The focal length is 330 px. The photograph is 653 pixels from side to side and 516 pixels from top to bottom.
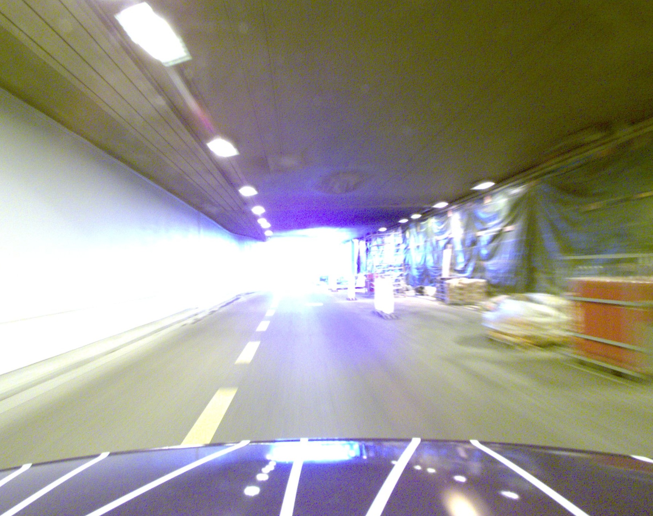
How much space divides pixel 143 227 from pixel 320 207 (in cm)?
760

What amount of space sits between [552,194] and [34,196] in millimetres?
12281

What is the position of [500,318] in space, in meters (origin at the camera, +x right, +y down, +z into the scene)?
(3.20, 1.13, 6.39)

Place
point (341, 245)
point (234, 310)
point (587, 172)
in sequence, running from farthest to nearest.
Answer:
point (341, 245)
point (234, 310)
point (587, 172)

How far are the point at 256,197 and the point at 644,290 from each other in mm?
10562

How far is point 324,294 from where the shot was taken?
21.2 meters

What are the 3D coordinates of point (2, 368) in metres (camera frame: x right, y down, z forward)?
(-4.83, 1.64, 4.52)

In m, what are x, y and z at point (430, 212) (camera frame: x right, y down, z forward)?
(5.33, -2.33, 17.98)

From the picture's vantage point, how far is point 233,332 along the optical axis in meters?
8.88

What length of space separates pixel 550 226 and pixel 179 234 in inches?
480

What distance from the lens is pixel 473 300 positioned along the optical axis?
12313mm

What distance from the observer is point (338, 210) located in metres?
15.9

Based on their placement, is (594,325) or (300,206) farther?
(300,206)

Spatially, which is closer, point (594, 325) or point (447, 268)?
point (594, 325)

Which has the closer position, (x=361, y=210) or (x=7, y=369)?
(x=7, y=369)

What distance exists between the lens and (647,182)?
742 cm

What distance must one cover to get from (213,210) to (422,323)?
9742 mm

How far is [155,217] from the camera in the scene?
33.3 ft

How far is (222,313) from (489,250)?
34.8ft

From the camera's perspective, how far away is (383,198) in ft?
45.2

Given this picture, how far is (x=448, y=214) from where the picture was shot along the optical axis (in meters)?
16.3

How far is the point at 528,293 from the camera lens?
10.7 meters

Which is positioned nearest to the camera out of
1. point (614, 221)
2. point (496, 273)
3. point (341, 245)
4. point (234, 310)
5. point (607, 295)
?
point (607, 295)
